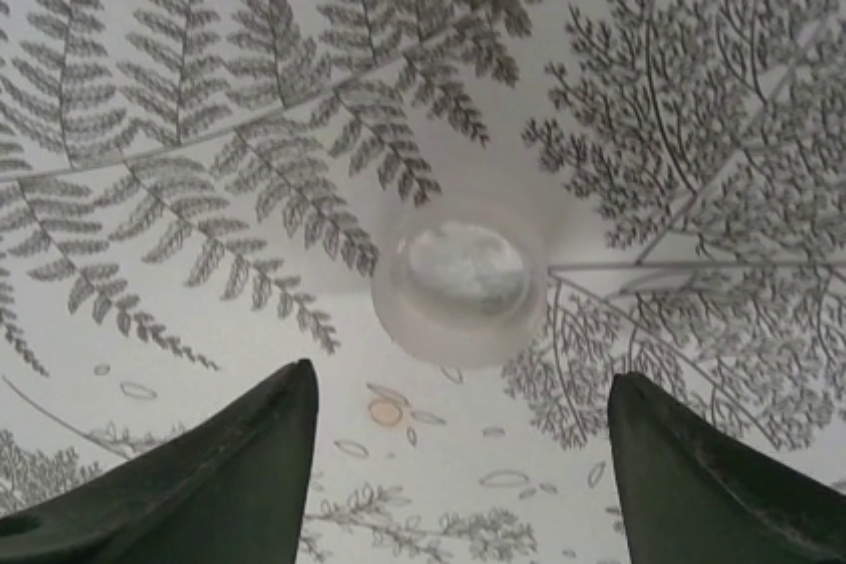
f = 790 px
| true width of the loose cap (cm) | 3.4 |
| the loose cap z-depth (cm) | 15.8 |
